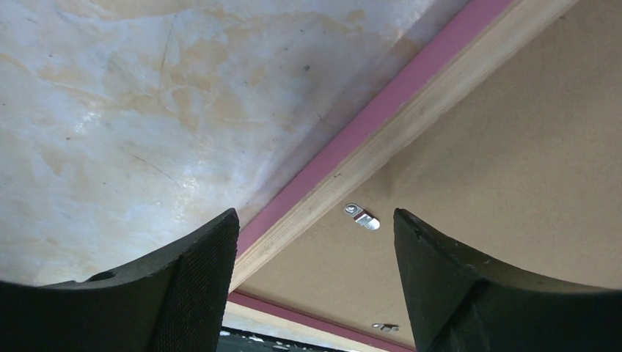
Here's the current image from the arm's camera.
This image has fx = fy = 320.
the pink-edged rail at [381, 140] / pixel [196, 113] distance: 0.080m.
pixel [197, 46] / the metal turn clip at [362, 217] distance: 0.121m.
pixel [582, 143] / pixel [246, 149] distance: 0.163m.
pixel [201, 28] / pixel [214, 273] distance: 0.088m.
